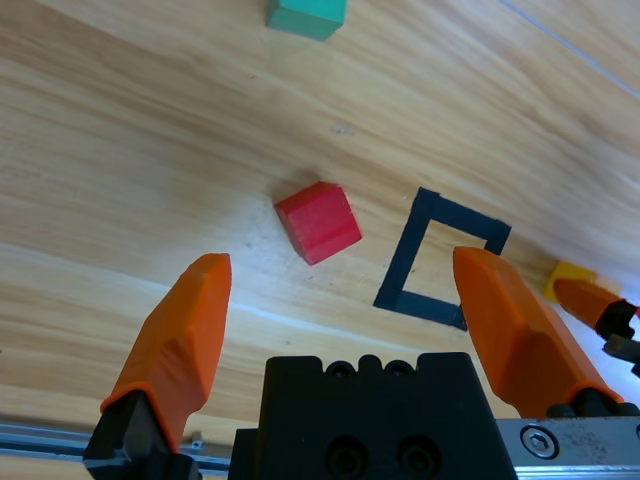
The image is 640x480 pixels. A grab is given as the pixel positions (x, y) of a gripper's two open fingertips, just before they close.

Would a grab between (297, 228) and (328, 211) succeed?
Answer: No

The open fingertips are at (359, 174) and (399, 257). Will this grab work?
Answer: No

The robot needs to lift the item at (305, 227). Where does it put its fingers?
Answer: [[275, 241], [350, 199]]

